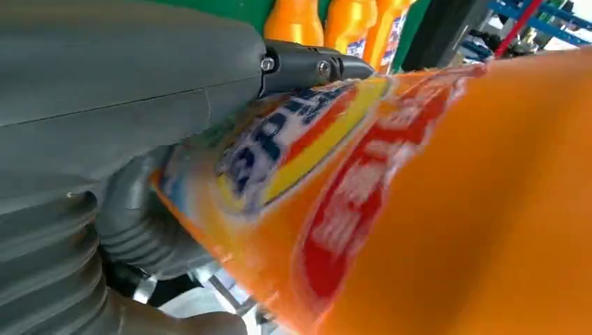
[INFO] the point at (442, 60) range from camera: 89.3 cm
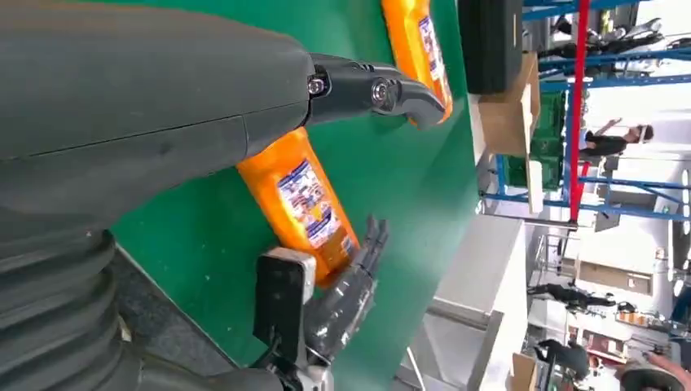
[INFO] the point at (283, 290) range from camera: 33.1 cm
